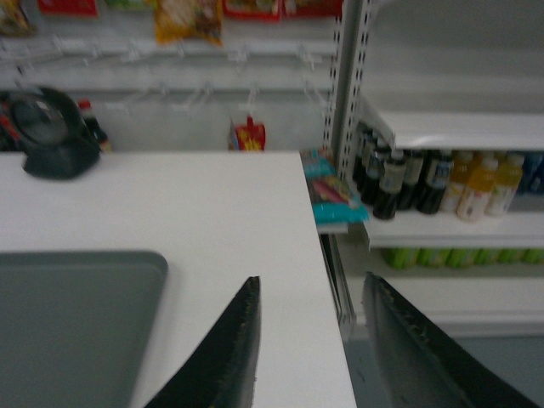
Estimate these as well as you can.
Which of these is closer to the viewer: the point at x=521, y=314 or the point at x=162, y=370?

The point at x=162, y=370

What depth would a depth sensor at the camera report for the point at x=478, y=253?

44.2 inches

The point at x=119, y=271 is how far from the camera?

14.4 inches

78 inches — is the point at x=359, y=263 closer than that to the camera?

Yes

